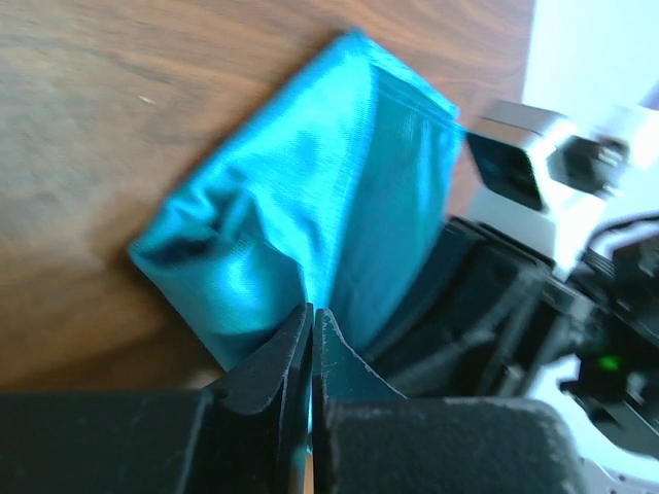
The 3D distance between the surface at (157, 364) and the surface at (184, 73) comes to 3.3 inches.
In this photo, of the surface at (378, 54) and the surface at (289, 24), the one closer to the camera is the surface at (289, 24).
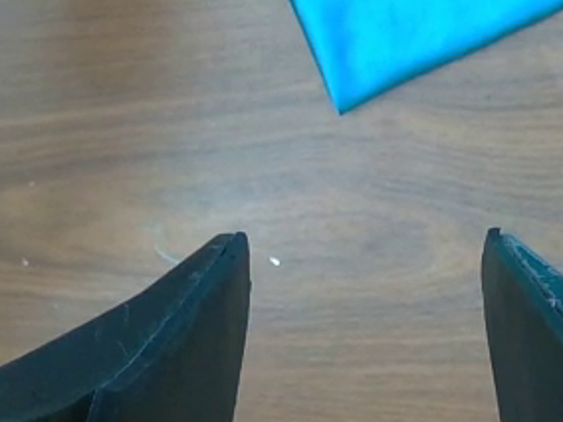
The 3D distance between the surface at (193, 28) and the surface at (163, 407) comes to 12.9 inches.
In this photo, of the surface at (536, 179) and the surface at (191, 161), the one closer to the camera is the surface at (536, 179).
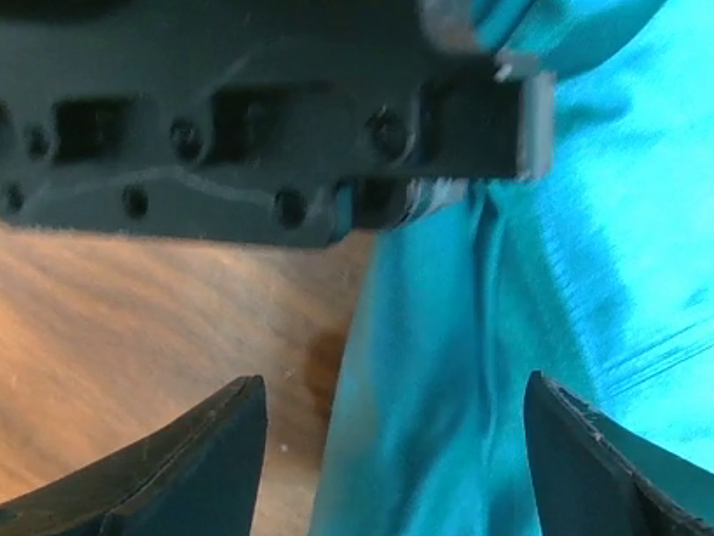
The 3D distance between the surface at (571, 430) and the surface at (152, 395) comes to 4.6 inches.
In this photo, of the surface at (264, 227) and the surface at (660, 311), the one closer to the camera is the surface at (264, 227).
